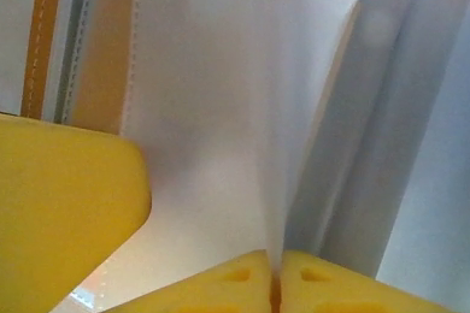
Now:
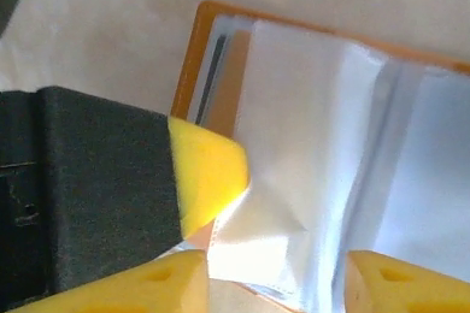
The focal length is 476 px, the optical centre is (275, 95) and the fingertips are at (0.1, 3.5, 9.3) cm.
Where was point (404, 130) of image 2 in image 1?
[422, 108]
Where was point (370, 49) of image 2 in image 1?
out of view
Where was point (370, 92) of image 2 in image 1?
[347, 25]
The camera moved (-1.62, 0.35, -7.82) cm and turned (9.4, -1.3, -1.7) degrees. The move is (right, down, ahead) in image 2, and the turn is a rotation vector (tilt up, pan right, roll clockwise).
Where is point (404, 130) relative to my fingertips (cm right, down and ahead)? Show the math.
Match in image 1: (422, 108)
Lens distortion: small
With the camera's turn undone = (422, 108) rotated by (-9.4, 1.3, 1.7) degrees = (435, 192)
Disparity in y = 192 - 130 = 62 px
Pixels from centre = 192 - 95 = 97 px
Depth = (focal length · move down - pixels from centre · move ahead) / disparity = (476 · 0.35 - 97 · (-7.82)) / 62 = (166.6 - (-758.54)) / 62 = 925.14 / 62 = 14.9 cm
Right of the camera = (x - centre x) · depth / focal length = (404 - 275) · 14.9 / 476 = 4.0 cm
Down from the camera = (y - centre y) · depth / focal length = (130 - 95) · 14.9 / 476 = 1.1 cm
Offset = (right, down, depth) - fingertips = (4.0, 1.1, 14.9) - (0.1, 3.5, 9.3) = (3.9, -2.4, 5.6) cm
Between the fingers? no
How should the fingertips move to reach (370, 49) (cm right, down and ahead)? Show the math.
Match in image 1: out of view, so can't triangulate
Depth by eye ≈ 16.6 cm
Right of the camera = (x - centre x) · depth / focal length = (370 - 275) · 16.6 / 476 = 3.3 cm
Down from the camera = (y - centre y) · depth / focal length = (49 - 95) · 16.6 / 476 = -1.6 cm
Offset = (right, down, depth) - fingertips = (3.3, -1.6, 16.6) - (0.1, 3.5, 9.3) = (3.2, -5.1, 7.3) cm
Between the fingers? no
